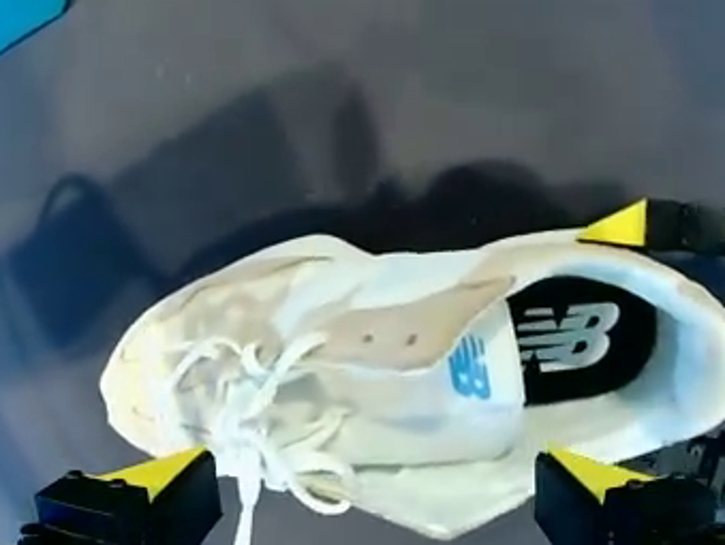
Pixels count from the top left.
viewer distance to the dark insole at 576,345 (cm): 18.4
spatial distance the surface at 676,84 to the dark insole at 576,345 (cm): 16.6
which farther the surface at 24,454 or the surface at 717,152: surface at 24,454
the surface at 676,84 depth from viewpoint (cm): 19.8
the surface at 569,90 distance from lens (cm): 20.9
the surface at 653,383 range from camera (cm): 15.8
